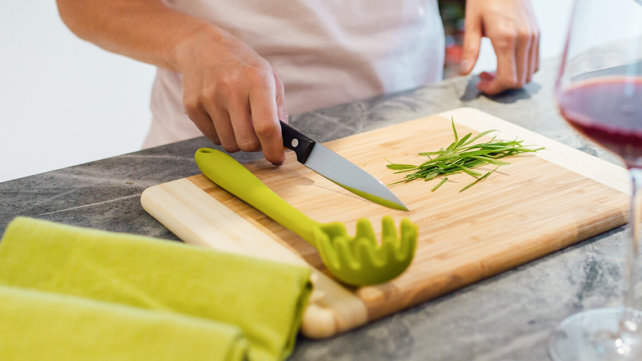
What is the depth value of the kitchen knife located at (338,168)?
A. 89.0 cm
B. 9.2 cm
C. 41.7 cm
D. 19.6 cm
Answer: A.
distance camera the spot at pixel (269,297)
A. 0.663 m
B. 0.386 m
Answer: A.
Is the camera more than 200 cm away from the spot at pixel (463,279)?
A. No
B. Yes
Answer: A.
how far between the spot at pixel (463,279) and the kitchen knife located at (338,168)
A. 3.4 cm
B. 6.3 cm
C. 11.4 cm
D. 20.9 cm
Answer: D.
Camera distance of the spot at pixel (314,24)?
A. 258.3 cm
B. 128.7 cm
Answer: B.
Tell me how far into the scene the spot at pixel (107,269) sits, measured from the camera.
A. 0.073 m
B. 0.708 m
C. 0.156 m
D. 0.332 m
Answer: B.
